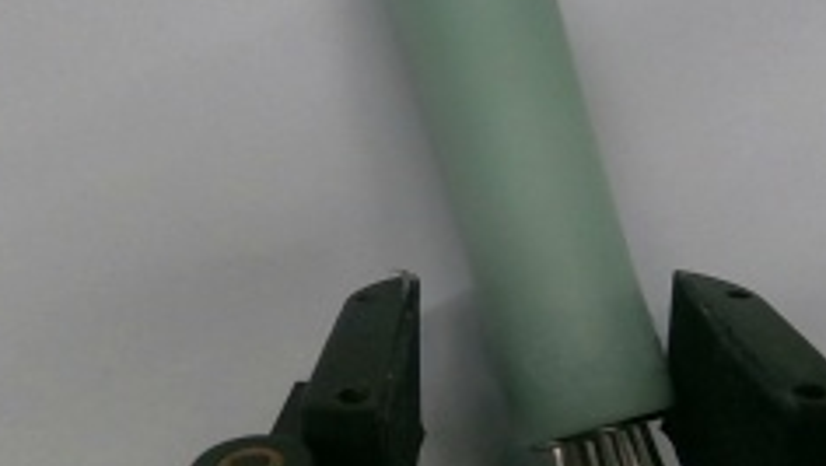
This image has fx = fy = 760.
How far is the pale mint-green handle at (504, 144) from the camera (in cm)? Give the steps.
True size ≈ 1.8 cm
Edges: (441, 163), (586, 121)
Size in pixels = √((586 − 441)² + (163 − 121)²) = 151 px
Distance = focal length × true size / size in pixels = 760 × 1.8 / 151 = 9.1 cm
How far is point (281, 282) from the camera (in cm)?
12.0
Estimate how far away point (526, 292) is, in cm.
8.9
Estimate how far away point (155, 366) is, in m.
0.117
